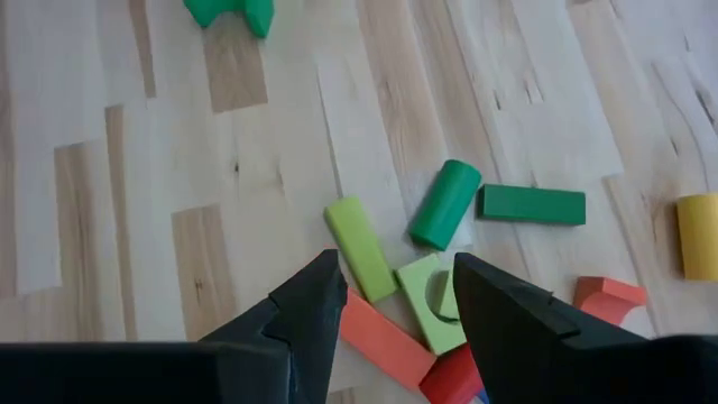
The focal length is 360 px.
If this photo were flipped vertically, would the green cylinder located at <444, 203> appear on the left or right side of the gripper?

right

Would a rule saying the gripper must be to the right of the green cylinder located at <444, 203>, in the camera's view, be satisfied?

no

